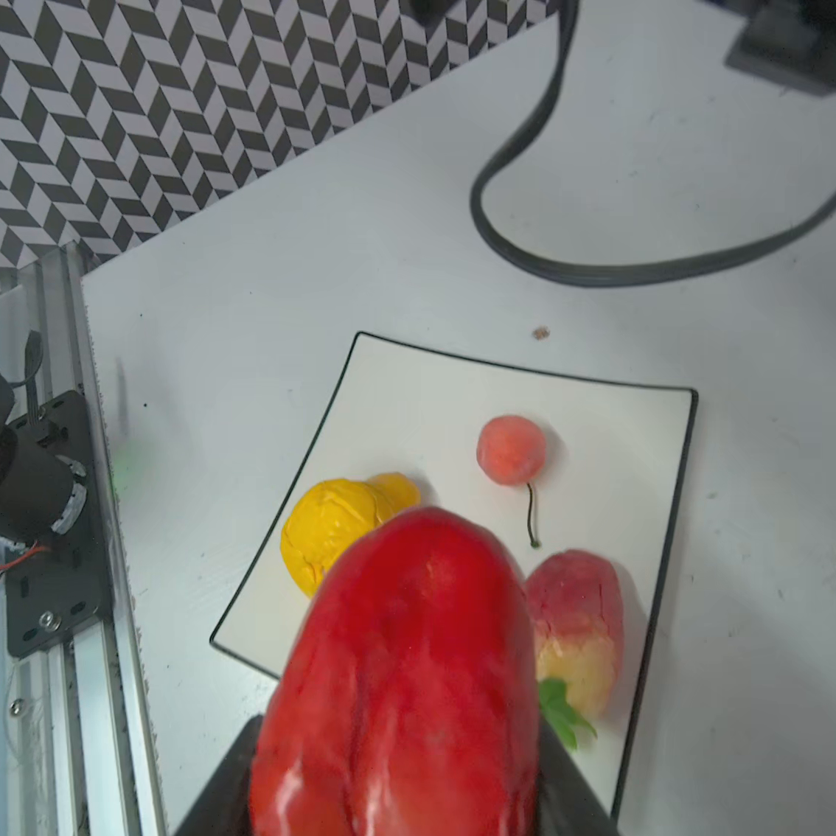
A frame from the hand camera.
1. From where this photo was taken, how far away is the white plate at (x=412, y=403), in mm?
336 millimeters
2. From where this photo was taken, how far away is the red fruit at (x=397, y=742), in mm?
67 millimeters
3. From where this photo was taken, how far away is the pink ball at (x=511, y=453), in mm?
270 millimeters
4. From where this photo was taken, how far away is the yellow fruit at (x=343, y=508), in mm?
243 millimeters
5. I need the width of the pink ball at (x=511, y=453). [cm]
4 centimeters
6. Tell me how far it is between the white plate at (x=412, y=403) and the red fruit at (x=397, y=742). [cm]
28 centimeters
